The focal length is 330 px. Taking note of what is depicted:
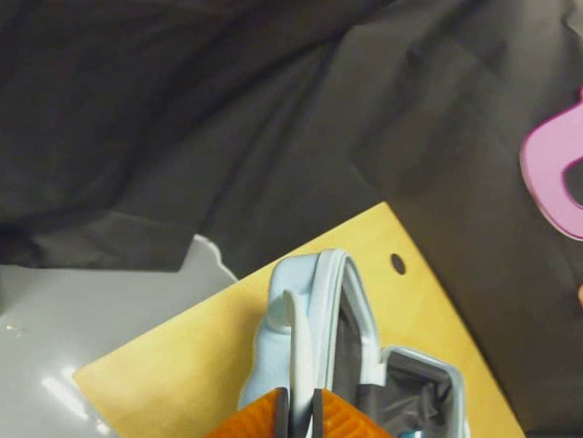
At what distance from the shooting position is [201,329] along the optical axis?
0.310 m

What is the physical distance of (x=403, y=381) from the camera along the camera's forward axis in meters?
0.414

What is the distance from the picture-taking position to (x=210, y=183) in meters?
0.868

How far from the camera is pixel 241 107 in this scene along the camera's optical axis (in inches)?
27.83

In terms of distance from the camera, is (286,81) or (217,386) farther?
(286,81)

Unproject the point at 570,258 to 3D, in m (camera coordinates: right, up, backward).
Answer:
(0.590, -0.066, -0.482)

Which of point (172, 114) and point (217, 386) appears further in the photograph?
point (172, 114)

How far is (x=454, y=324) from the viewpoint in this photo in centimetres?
66.8

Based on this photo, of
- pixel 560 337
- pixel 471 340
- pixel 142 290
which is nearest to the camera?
pixel 560 337

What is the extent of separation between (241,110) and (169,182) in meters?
0.279

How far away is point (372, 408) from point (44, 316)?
101.1 cm

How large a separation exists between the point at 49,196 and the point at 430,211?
35.14 inches

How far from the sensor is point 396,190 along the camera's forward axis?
74.7 centimetres

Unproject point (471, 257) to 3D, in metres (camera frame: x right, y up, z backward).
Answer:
(0.419, -0.090, -0.654)

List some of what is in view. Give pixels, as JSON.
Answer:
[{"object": "grey floor", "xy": [0, 389]}]

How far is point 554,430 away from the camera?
19.76 inches

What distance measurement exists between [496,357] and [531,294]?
24.2 cm

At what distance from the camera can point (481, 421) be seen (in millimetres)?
512
